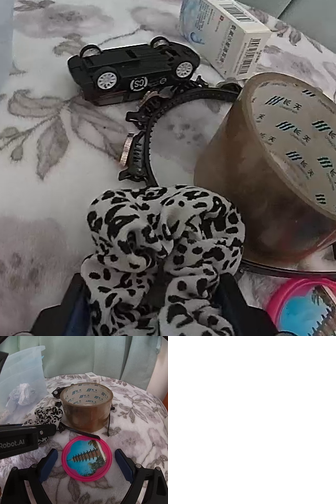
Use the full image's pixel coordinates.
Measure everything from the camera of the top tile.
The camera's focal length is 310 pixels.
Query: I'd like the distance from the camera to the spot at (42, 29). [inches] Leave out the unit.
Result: 7.7
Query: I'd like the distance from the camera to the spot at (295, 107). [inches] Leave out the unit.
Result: 6.4
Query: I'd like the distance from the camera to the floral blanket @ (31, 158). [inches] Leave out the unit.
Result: 5.4
